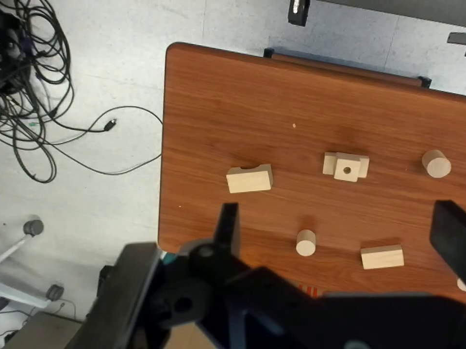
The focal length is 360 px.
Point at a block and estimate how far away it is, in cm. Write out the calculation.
Location: (252, 180)
Endpoints: (227, 181), (272, 176)
Span in the image = √((272 − 227)² + (181 − 176)²) = 45 px
True span ≈ 6.7 cm
Distance from the camera = focal length × true span / span in the image = 360 × 6.7 / 45 = 53.6 cm
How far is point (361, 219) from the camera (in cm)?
54.2
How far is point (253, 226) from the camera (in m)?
0.57
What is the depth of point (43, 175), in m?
1.65
